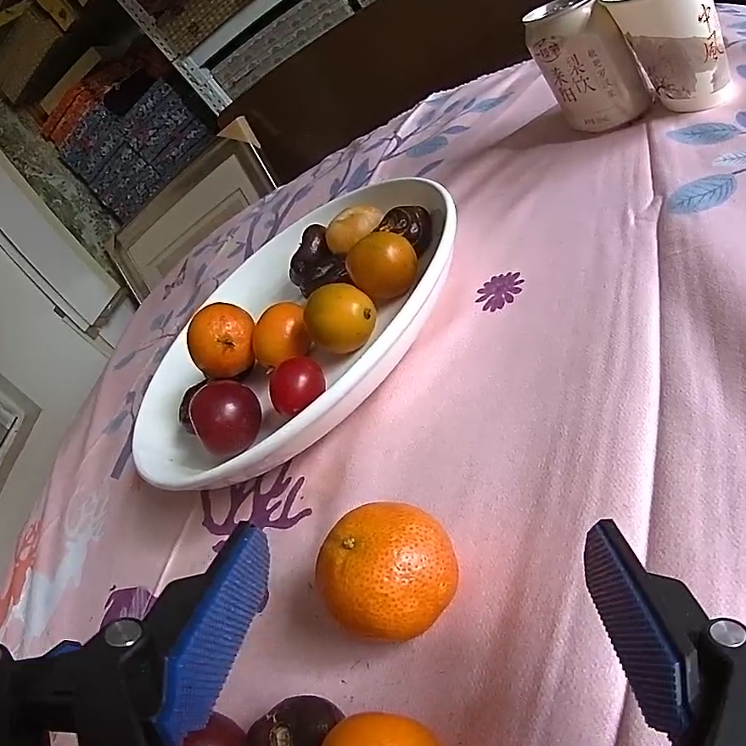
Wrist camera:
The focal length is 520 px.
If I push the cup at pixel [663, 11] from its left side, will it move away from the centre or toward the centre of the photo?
away from the centre

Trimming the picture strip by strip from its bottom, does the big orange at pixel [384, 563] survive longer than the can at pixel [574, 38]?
no

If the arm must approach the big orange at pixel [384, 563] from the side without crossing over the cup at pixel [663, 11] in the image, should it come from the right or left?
left

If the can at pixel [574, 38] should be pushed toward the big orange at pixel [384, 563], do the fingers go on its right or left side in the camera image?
right

